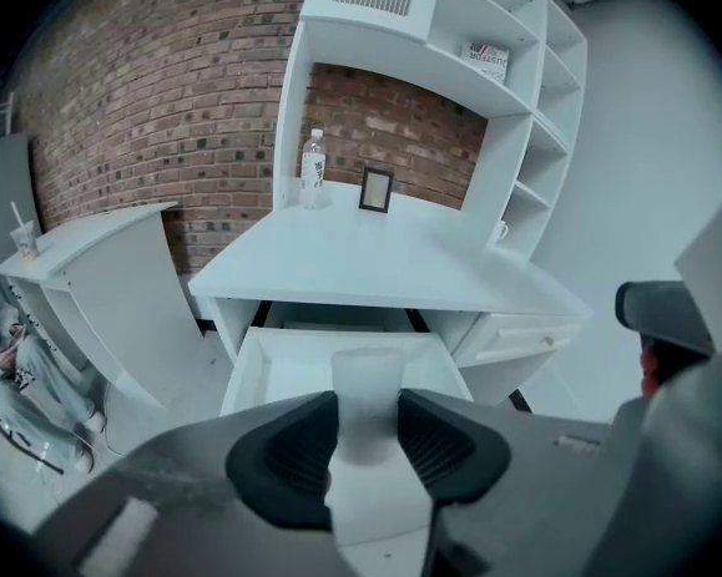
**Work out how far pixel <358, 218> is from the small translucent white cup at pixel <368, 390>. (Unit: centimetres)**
The distance is about 48 centimetres.

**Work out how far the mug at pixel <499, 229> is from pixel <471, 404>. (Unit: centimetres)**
The distance is about 77 centimetres.

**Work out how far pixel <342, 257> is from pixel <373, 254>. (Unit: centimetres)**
The distance is about 6 centimetres.

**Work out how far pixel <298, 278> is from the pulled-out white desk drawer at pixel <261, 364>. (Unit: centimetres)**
The distance is about 19 centimetres.

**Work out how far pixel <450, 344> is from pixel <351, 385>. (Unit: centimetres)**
The distance is about 29 centimetres.

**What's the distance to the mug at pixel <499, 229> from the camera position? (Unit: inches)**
Estimated at 24 inches.

